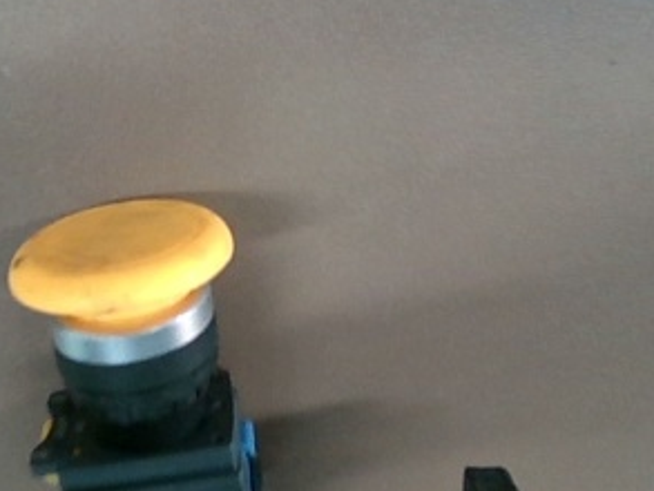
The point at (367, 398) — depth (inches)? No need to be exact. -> Approx. 7 inches.
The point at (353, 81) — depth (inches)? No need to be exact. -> Approx. 6 inches.
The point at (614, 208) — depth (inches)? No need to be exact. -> Approx. 7 inches.
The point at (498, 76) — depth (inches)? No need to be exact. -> Approx. 7 inches.
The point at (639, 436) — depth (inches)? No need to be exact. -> Approx. 8 inches.
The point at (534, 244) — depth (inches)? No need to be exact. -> Approx. 7 inches.
